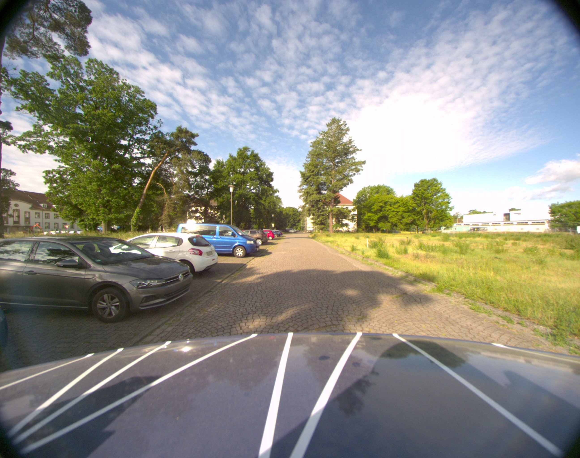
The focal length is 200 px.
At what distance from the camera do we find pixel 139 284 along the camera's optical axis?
3634mm

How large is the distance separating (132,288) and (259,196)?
68115 millimetres

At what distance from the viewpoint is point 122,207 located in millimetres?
36577

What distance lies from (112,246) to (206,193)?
50.0 m

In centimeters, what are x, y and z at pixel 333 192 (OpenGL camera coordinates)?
(1073, 969, -5158)

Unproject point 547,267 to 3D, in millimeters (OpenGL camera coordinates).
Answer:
(10034, -1417, -7981)

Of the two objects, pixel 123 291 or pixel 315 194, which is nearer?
pixel 123 291

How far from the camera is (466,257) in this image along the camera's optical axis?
1080cm

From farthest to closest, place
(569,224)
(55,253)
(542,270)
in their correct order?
(569,224) > (542,270) > (55,253)

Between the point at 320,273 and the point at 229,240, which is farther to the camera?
the point at 229,240

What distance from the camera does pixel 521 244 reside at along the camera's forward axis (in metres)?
18.7

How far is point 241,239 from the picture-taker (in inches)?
457

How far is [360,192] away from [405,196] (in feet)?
89.8

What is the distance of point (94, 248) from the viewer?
4257mm

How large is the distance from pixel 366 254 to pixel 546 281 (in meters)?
6.76

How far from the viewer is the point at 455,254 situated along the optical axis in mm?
11478

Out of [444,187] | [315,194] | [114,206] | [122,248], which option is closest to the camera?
[122,248]

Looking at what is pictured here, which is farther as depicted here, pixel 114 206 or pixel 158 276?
pixel 114 206

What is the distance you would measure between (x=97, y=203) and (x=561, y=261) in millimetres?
47406

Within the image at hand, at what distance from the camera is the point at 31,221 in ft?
245

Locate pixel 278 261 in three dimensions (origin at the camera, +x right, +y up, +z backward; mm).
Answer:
(-664, -1577, -10690)

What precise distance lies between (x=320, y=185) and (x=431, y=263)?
1754 inches

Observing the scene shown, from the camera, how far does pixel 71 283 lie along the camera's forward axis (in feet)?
11.3
